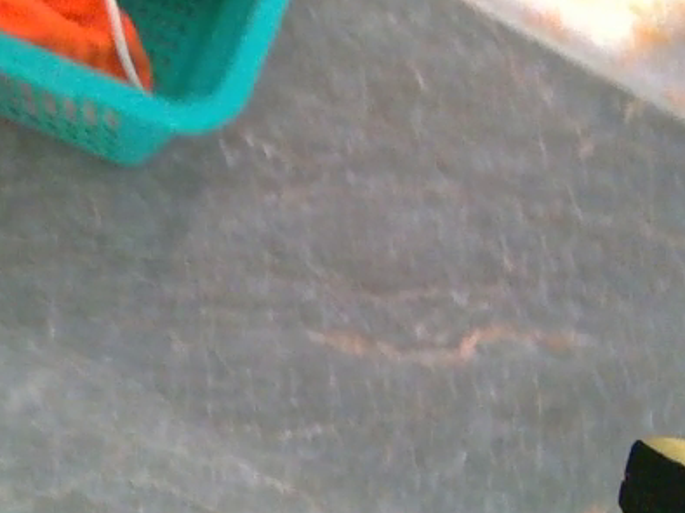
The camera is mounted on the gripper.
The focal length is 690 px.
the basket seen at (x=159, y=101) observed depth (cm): 26.8
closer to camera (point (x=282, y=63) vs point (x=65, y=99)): point (x=65, y=99)
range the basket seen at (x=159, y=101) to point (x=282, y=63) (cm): 18.6
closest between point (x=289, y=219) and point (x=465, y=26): point (x=289, y=219)
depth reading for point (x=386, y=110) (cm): 45.8
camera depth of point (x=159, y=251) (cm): 35.5
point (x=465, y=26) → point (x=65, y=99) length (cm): 33.6
